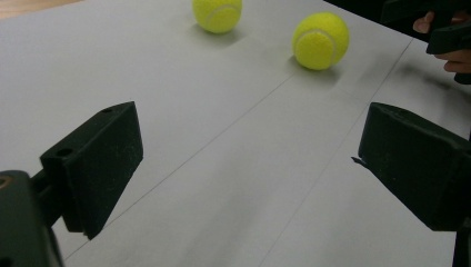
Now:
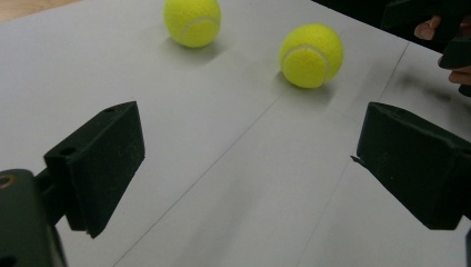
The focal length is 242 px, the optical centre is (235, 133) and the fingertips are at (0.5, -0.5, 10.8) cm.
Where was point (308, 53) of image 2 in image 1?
[317, 36]
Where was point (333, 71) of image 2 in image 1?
[340, 54]
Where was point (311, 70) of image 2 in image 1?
[320, 51]
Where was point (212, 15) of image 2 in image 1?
[235, 3]
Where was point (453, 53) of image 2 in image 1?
[437, 42]
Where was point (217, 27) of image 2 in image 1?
[238, 14]
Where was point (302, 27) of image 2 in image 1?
[314, 14]
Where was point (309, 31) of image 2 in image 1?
[319, 17]
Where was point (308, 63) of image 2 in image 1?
[317, 45]
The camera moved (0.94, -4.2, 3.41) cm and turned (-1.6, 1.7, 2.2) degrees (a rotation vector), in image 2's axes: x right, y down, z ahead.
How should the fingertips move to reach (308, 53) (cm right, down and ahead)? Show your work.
Same point in image 1: (317, 36)
Lens distortion: small
With the camera's turn undone = (317, 36) rotated by (1.6, -1.7, -2.2) degrees = (306, 26)
Shift in y = 26 − 53 = -27 px
Pixels from centre = 26 − 133 = -107 px
Depth = (focal length × move down − pixels from centre × move ahead) ÷ shift = (242 × (-4.2) − (-107) × 3.41) ÷ (-27) = (-1016.4 − (-364.87)) ÷ (-27) = -651.53 ÷ (-27) = 24.1 cm
Right of the camera = (x − centre x) × depth ÷ focal length = (308 − 235) × 24.1 ÷ 242 = 7.3 cm
Down from the camera = (y − centre y) × depth ÷ focal length = (53 − 133) × 24.1 ÷ 242 = -8.0 cm
From the fingertips = (right, down, depth) − fingertips = (7.3, -8.0, 24.1) − (0.5, -0.5, 10.8) = (6.8, -7.5, 13.3) cm
Would the fingertips close on that exact spot? no
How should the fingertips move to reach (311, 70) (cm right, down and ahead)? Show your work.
Same point in image 1: (320, 51)
Lens distortion: small
With the camera's turn undone = (320, 51) rotated by (1.6, -1.7, -2.2) degrees = (309, 41)
Shift in y = 41 − 70 = -29 px
Pixels from centre = 41 − 133 = -92 px
Depth = (focal length × move down − pixels from centre × move ahead) ÷ shift = (242 × (-4.2) − (-92) × 3.41) ÷ (-29) = (-1016.4 − (-313.72)) ÷ (-29) = -702.68 ÷ (-29) = 24.2 cm
Right of the camera = (x − centre x) × depth ÷ focal length = (311 − 235) × 24.2 ÷ 242 = 7.6 cm
Down from the camera = (y − centre y) × depth ÷ focal length = (70 − 133) × 24.2 ÷ 242 = -6.3 cm
From the fingertips = (right, down, depth) − fingertips = (7.6, -6.3, 24.2) − (0.5, -0.5, 10.8) = (7.1, -5.8, 13.4) cm
Would the fingertips close on that exact spot? no
